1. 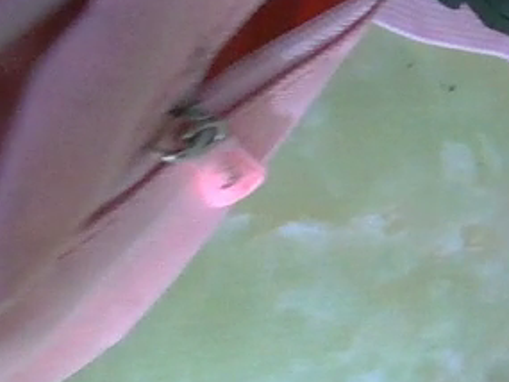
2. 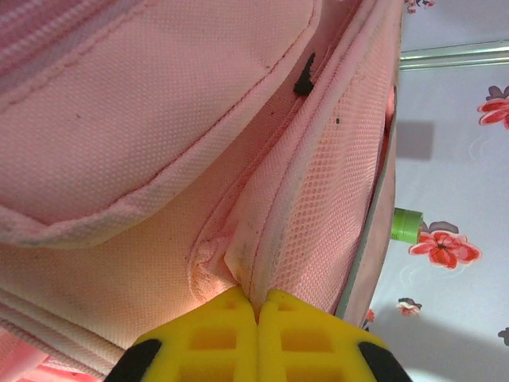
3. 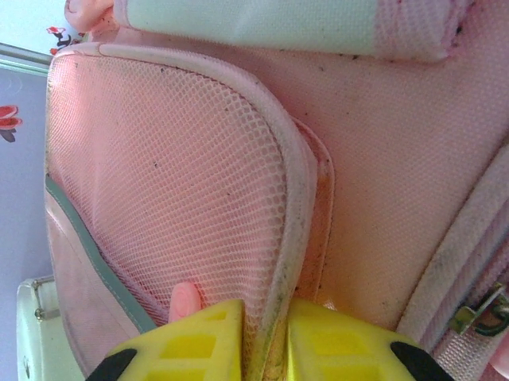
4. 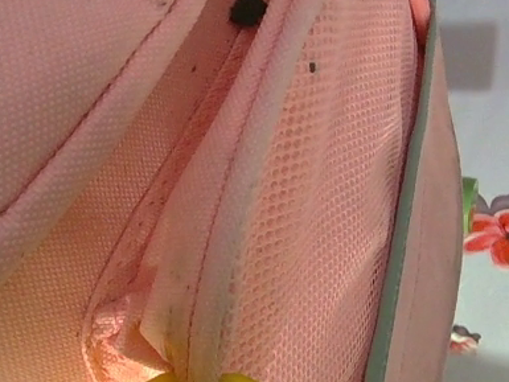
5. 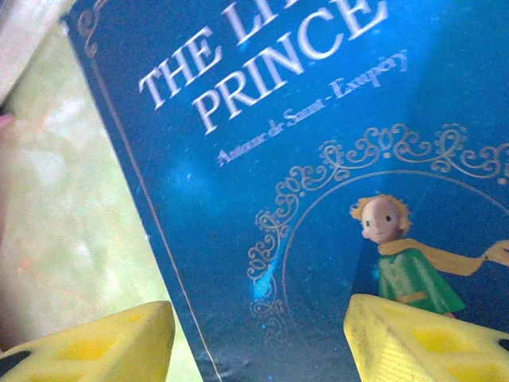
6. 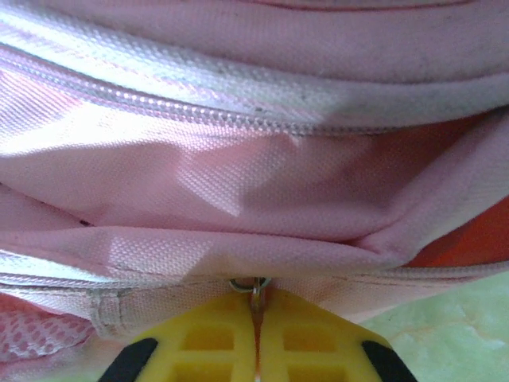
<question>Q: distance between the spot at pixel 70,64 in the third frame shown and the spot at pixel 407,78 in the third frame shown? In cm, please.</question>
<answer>16.7</answer>
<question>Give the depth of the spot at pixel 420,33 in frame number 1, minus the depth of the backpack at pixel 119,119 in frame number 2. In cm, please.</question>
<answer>15.8</answer>
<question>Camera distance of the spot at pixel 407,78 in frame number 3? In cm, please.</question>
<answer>7.3</answer>
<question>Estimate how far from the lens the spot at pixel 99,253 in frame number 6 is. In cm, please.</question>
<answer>7.6</answer>
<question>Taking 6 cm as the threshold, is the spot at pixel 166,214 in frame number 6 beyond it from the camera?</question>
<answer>Yes.</answer>
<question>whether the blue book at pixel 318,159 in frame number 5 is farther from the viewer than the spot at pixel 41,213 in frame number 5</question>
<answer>No.</answer>
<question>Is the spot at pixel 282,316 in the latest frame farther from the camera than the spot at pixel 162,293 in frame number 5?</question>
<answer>No.</answer>
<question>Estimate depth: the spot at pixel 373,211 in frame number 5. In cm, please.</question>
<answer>8.6</answer>
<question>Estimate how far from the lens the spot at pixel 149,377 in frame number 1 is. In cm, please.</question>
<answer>20.6</answer>
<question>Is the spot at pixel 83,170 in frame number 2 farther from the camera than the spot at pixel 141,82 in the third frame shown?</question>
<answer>No.</answer>
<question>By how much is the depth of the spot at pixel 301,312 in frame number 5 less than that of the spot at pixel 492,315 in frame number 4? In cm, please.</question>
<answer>53.0</answer>
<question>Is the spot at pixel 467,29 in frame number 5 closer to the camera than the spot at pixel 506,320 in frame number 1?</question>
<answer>Yes.</answer>
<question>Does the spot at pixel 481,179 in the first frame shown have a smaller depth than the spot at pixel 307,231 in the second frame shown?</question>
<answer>No.</answer>
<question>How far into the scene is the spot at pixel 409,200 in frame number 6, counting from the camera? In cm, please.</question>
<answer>7.5</answer>
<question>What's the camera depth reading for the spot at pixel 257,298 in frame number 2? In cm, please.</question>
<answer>8.3</answer>
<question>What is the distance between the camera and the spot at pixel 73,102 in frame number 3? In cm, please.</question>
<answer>16.7</answer>
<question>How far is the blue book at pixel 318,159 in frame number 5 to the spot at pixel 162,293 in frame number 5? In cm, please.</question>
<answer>8.9</answer>
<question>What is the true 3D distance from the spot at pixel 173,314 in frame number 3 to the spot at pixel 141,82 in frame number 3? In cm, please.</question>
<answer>8.5</answer>
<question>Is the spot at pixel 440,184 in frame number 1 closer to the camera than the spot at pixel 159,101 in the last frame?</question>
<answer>No.</answer>
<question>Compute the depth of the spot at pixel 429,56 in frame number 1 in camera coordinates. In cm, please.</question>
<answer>22.7</answer>
